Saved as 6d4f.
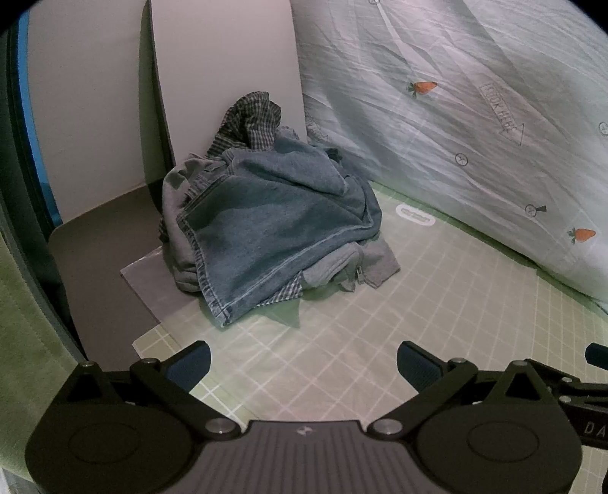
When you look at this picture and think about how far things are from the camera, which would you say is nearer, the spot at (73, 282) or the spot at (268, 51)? the spot at (73, 282)
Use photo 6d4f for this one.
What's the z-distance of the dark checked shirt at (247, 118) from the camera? 0.525 meters
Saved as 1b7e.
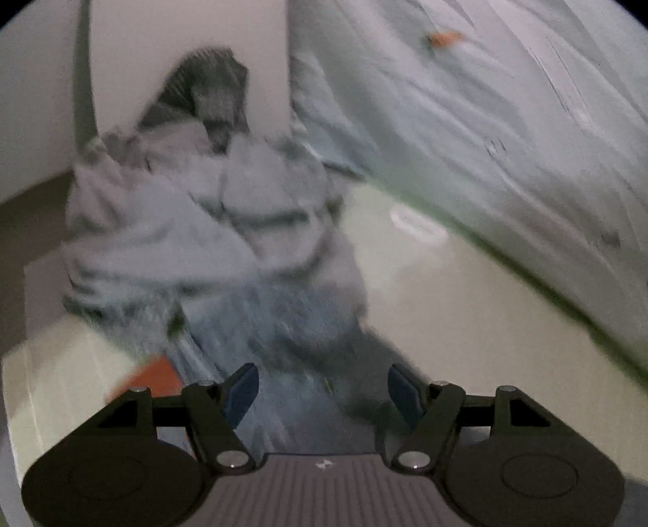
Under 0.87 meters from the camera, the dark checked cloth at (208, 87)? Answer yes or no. yes
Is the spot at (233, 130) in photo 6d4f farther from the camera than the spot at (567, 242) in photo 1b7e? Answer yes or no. yes
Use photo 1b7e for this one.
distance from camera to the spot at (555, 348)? 0.299 meters
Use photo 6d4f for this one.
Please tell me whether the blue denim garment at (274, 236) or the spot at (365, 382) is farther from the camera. the blue denim garment at (274, 236)
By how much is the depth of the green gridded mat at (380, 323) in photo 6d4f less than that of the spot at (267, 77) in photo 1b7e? 0.129 meters
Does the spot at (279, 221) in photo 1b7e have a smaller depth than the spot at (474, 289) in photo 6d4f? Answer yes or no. yes
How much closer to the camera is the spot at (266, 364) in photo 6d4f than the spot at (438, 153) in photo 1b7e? 0.096 meters
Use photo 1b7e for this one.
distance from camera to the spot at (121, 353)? 0.240 meters
